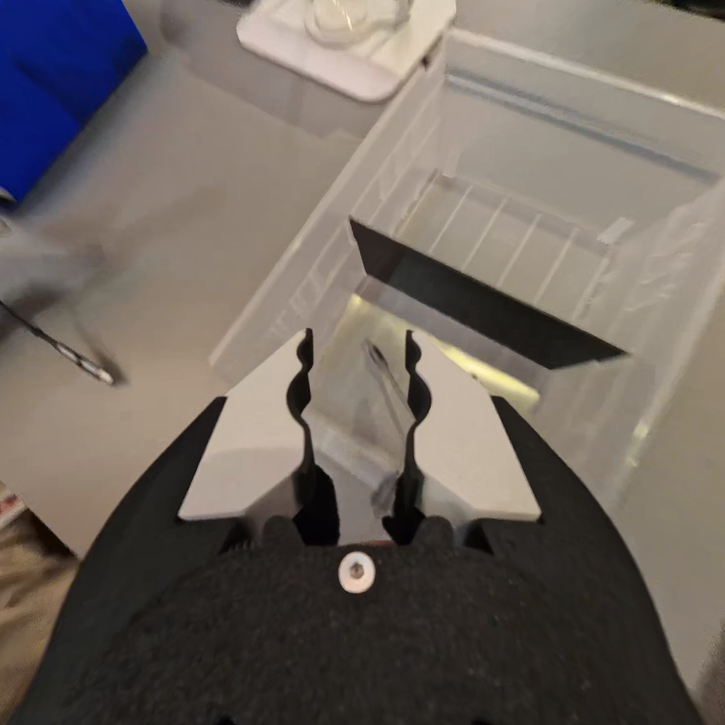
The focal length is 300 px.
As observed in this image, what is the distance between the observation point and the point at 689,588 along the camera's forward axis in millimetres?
213

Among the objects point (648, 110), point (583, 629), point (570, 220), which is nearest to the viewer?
point (583, 629)

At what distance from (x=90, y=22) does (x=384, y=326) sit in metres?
0.459

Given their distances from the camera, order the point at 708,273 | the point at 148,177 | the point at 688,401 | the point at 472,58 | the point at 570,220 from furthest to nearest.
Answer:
the point at 148,177 > the point at 570,220 > the point at 688,401 > the point at 472,58 > the point at 708,273

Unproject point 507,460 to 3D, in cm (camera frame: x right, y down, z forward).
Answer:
(3.5, 2.3, 7.3)

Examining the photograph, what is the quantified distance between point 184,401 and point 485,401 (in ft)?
0.914

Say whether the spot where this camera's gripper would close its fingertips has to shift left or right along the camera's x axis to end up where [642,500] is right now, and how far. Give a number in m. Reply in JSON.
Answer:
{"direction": "right", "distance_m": 0.210}

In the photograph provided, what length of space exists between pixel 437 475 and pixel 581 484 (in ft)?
0.103

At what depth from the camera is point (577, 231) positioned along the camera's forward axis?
27.5 cm

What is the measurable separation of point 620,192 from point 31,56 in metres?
0.559

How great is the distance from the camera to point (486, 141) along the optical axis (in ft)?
0.850

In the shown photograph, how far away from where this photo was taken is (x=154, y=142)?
1.155 ft

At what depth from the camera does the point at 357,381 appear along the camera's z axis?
268 millimetres

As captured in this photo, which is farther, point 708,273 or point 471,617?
point 708,273

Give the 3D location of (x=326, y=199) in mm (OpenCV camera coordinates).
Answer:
(-23, -103, 192)

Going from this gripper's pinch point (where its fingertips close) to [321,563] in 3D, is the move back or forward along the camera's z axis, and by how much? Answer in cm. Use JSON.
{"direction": "back", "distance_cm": 10.2}

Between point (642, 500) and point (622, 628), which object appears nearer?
point (622, 628)

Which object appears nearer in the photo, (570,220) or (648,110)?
(648,110)

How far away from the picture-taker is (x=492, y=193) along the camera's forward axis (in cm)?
29.3

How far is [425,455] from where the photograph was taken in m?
0.074

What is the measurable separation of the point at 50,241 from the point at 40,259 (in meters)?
0.023

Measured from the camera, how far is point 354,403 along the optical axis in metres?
0.264

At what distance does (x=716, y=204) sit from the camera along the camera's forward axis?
0.608ft

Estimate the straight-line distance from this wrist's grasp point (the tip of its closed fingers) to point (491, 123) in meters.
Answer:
0.224

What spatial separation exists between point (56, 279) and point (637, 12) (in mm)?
673

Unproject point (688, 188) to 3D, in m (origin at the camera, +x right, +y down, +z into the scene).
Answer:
(0.222, -0.119, 0.207)

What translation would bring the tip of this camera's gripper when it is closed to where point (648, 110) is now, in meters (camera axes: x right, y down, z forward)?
(0.176, -0.139, 0.034)
